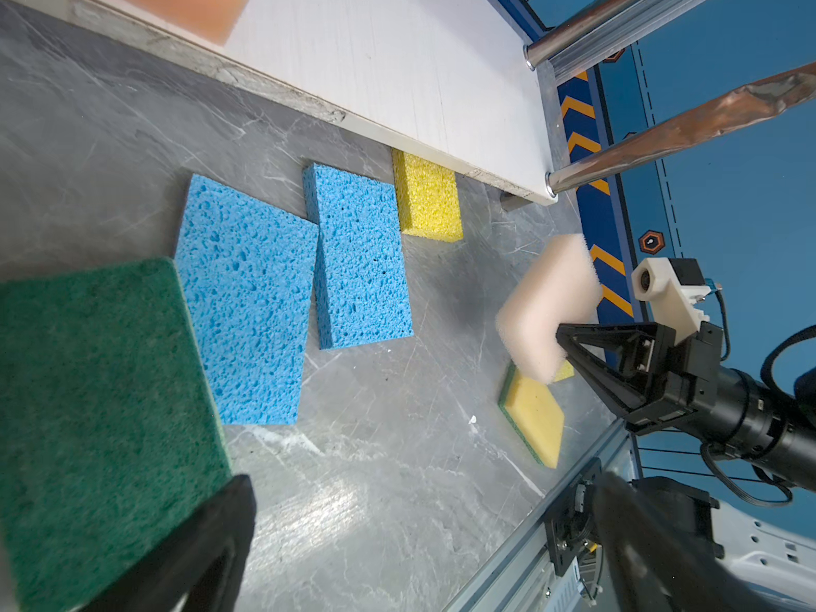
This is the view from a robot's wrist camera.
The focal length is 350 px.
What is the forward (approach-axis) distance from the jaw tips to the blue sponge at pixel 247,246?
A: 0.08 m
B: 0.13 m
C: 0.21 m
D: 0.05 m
B: 0.13 m
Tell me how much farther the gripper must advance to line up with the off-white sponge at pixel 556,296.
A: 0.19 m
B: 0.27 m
A: 0.19 m
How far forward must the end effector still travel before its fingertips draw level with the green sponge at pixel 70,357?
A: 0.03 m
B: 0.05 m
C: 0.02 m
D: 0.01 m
B: 0.05 m
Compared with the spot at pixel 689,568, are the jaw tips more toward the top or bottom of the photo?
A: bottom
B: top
B: top
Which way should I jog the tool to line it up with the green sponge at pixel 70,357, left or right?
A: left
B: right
A: left
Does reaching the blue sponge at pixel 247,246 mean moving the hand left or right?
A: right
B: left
B: left
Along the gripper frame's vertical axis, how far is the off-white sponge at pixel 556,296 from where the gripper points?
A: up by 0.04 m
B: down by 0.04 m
B: down by 0.04 m
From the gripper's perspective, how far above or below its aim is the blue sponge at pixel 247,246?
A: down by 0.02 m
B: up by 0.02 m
B: up by 0.02 m
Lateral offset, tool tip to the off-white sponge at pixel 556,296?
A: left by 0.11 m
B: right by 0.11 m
B: right by 0.11 m
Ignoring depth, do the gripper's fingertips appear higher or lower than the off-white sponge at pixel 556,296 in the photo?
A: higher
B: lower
B: lower
